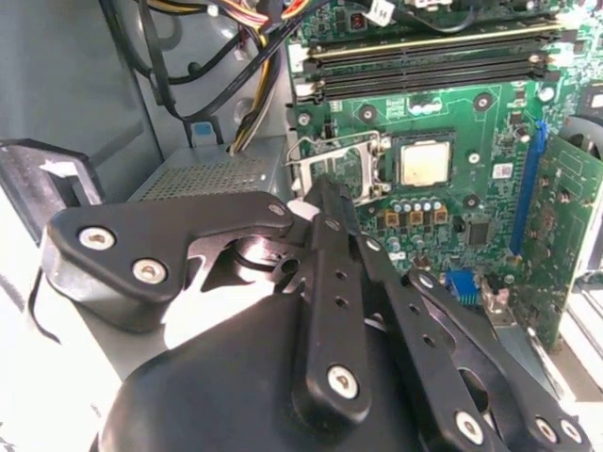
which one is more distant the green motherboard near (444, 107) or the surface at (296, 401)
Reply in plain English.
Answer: Of the two, the green motherboard near (444, 107) and the surface at (296, 401), the farther is the green motherboard near (444, 107).
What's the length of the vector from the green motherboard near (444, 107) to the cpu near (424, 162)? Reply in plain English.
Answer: The distance from the green motherboard near (444, 107) to the cpu near (424, 162) is 0.038 m.
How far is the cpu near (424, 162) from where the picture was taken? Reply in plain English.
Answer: From the lens, the cpu near (424, 162) is about 0.262 m away.
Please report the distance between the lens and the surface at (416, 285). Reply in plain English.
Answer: The depth of the surface at (416, 285) is 0.115 m.
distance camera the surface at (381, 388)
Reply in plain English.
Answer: The camera depth at the surface at (381, 388) is 0.075 m.
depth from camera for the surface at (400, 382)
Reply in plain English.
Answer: Along the camera's viewing axis, the surface at (400, 382) is 0.078 m out.
